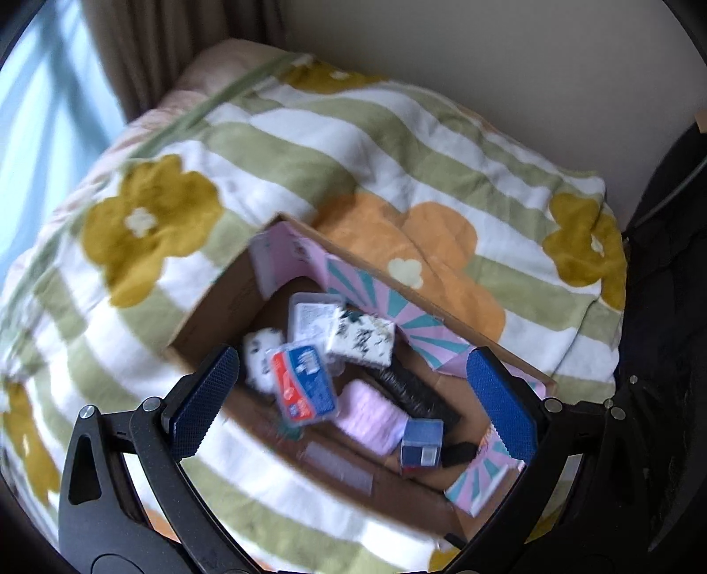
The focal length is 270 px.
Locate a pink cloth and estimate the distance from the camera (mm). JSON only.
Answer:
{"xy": [369, 417], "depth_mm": 235}

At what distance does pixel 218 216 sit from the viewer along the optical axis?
1.048 ft

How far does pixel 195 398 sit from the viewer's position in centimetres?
7.4

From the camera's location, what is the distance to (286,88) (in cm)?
51.1

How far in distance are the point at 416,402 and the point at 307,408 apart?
0.356 ft

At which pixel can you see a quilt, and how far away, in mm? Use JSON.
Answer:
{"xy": [398, 146], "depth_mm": 395}

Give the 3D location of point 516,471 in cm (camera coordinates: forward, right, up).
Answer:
(14.9, 13.6, -16.6)

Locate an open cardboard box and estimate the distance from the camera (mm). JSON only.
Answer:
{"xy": [208, 314], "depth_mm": 230}

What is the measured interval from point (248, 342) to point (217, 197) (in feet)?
0.671

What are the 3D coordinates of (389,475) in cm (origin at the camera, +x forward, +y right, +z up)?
(21.6, 3.6, -20.4)

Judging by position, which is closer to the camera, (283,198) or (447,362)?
(447,362)

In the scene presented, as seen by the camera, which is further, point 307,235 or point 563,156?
point 563,156

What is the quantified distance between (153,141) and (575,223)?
81.8 cm

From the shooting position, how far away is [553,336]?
0.283 m

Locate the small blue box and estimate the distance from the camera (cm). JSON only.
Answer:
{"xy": [421, 442], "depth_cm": 20.9}

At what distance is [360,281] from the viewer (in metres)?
0.252

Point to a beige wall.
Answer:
(486, 53)

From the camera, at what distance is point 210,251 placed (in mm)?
296

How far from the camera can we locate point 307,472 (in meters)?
0.161

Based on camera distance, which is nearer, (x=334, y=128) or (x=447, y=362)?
(x=447, y=362)

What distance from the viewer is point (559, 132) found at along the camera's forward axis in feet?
1.606

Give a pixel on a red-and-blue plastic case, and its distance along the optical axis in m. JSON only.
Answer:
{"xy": [303, 384], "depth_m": 0.229}

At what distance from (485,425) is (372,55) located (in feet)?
2.876
